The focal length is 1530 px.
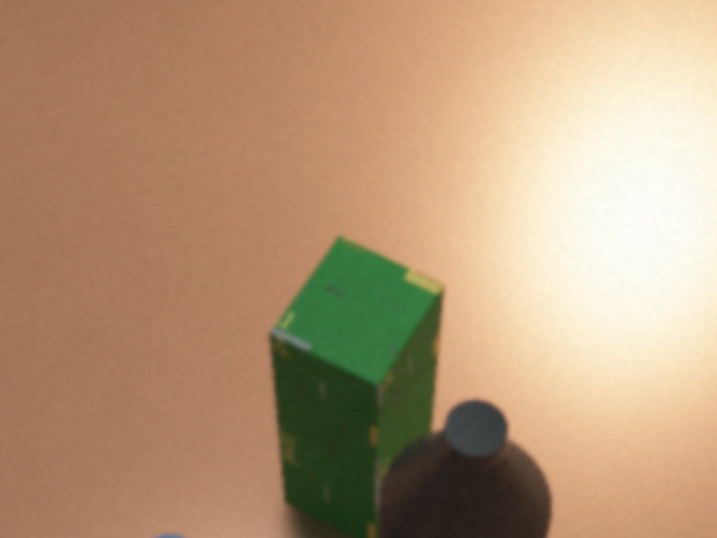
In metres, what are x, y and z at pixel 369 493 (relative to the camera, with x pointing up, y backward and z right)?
(-0.138, -0.936, 0.007)

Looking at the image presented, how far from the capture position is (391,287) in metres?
0.862

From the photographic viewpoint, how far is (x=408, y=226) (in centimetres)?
115.0

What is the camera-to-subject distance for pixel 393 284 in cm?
86.3

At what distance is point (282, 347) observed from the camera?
0.850 metres

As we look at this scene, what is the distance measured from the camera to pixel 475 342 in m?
1.091

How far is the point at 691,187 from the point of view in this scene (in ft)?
3.846

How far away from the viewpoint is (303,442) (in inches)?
36.57

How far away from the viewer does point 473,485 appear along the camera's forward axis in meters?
0.710
